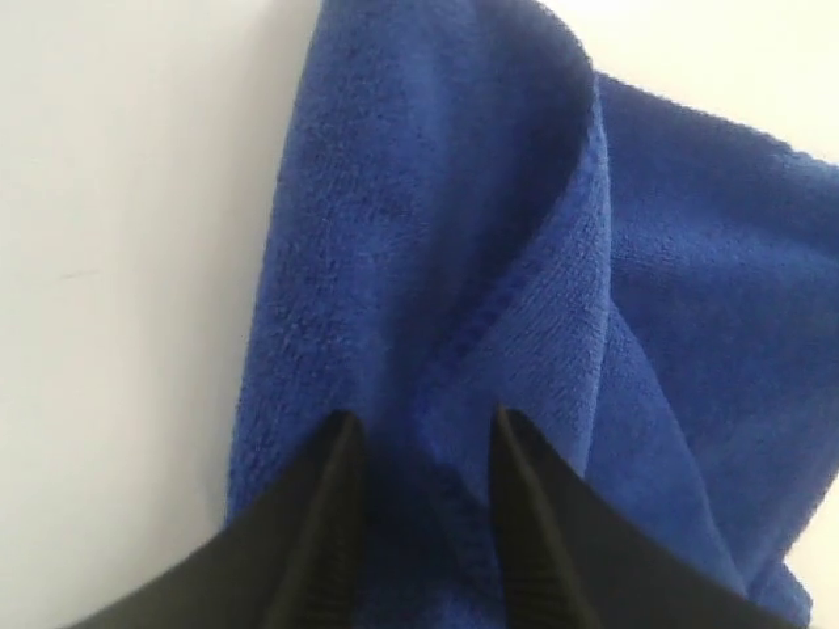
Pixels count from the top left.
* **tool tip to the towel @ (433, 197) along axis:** 2.7 centimeters
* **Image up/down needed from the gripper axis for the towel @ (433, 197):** up
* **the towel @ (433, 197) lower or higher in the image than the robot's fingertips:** higher
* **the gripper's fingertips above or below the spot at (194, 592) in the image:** above
